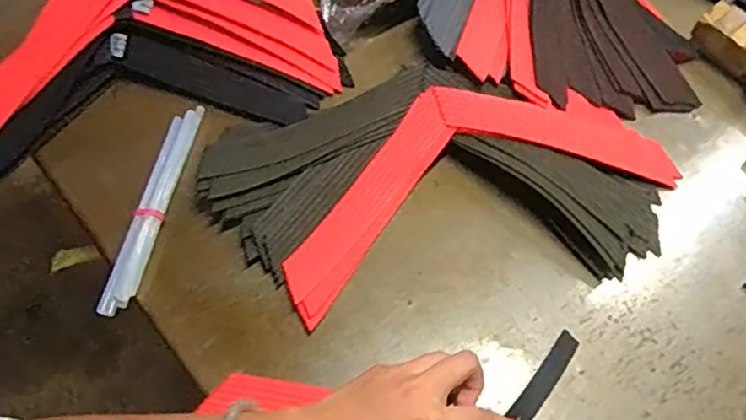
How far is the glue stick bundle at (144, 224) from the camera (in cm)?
50.0
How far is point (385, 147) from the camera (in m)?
0.479
